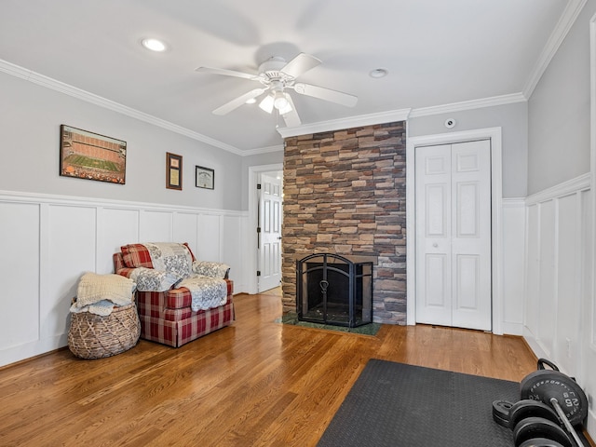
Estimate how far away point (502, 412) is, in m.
1.772
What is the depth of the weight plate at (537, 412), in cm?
163.5
